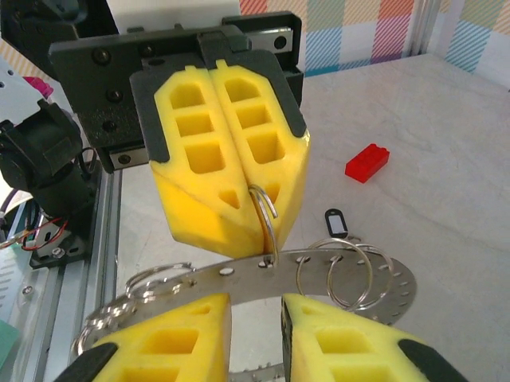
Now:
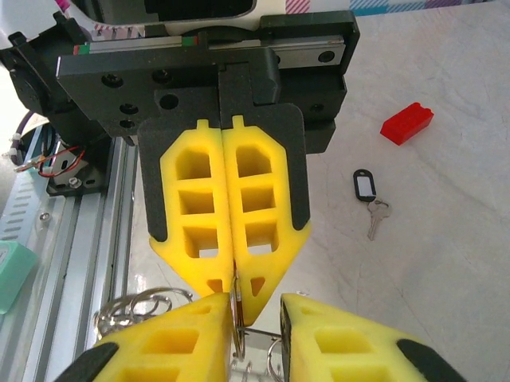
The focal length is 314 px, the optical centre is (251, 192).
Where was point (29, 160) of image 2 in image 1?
[13, 236]
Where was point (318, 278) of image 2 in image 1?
hidden
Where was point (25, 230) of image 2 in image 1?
[7, 306]
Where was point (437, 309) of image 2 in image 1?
[420, 334]
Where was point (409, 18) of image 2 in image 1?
[358, 73]
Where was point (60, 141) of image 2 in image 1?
[43, 214]
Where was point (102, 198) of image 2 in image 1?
[86, 265]
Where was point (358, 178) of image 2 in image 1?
[330, 217]
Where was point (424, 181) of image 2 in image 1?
[390, 212]
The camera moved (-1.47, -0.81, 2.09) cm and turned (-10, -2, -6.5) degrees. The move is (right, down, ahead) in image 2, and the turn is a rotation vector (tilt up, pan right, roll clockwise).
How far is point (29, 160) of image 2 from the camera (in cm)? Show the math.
Match in image 1: (13, 236)
Lens distortion: small
Without the rotation = (13, 236) rotated by (10, 2, 6.5) degrees = (30, 155)
Parallax in y = 155 − 160 = -5 px, too small to triangulate
Estimated depth ≈ 40.8 cm
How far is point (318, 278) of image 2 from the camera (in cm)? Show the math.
Match in image 1: hidden, so can't triangulate
Estimated depth ≈ 29.9 cm
